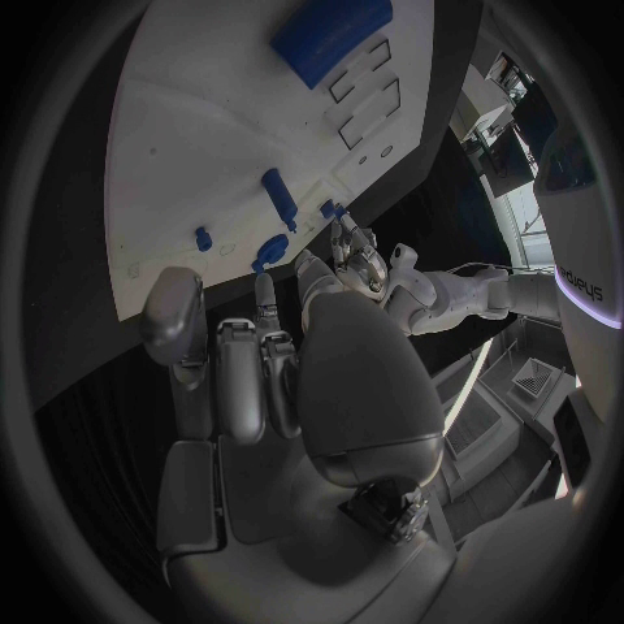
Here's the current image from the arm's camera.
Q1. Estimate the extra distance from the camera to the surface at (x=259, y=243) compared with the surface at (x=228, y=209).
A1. The surface at (x=259, y=243) is farther by 4.6 inches.

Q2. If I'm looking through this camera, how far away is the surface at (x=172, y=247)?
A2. The depth is 4.7 inches.

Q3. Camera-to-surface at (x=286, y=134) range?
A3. 4.6 inches or so.

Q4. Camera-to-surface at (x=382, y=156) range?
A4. The camera is 8.6 inches from the surface at (x=382, y=156).

